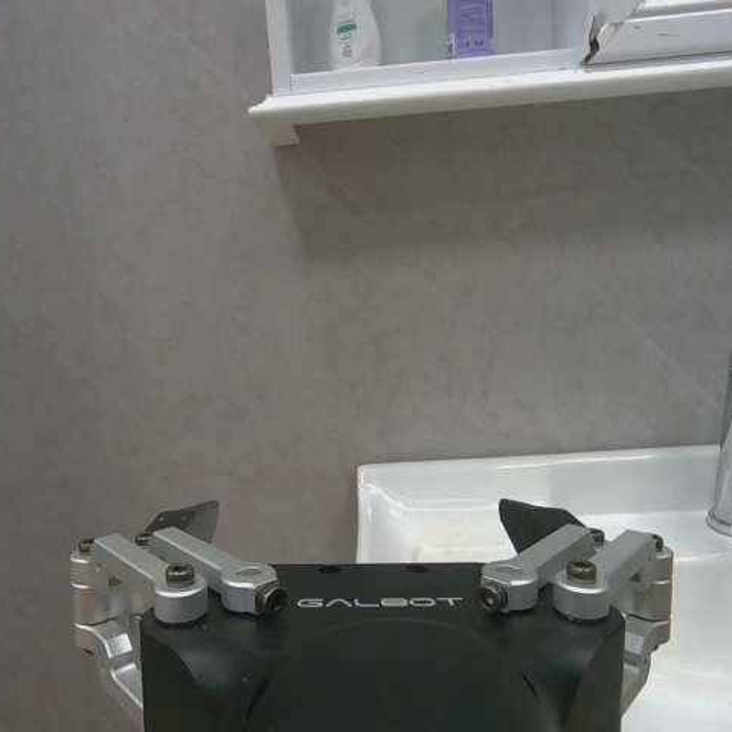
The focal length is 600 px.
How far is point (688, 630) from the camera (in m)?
0.578
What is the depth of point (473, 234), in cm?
65.2
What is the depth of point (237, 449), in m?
0.718
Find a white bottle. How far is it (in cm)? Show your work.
Pixel: (354, 37)
Opposite edges: (331, 35), (378, 35)
Size in pixels = 378 - 331 = 47 px
Physical size ≈ 4.3 cm
Distance from the camera = focal length × physical size / size in pixels = 600 × 4.3 / 47 = 54.9 cm
